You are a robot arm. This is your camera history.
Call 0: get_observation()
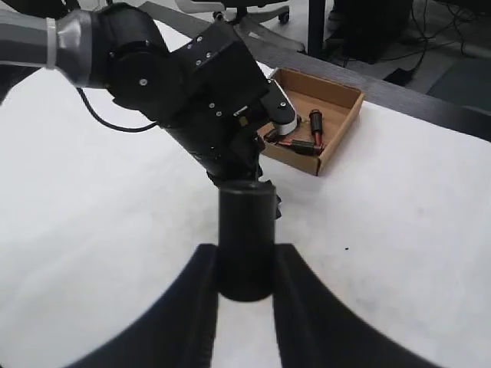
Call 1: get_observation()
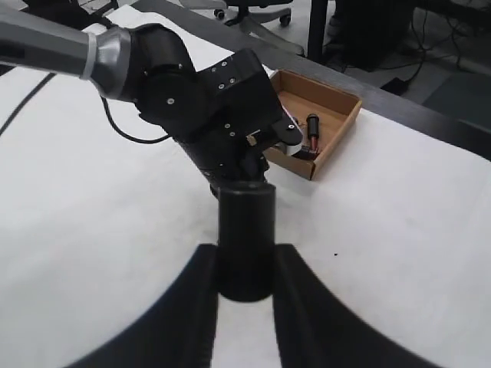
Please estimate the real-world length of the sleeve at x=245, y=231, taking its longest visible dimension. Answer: approx. 3.6 centimetres
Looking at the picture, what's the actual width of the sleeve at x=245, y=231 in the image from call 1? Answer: approx. 1.7 centimetres
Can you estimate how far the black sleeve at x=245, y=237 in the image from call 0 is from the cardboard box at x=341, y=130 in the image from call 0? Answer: approx. 45.5 centimetres
